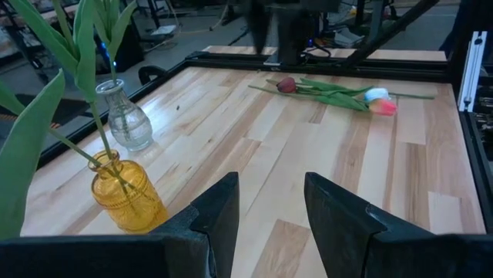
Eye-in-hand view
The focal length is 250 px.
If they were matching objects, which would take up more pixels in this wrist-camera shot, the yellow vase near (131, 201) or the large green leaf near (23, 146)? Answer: the large green leaf
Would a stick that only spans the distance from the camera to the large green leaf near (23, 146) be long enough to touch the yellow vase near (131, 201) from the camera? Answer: no
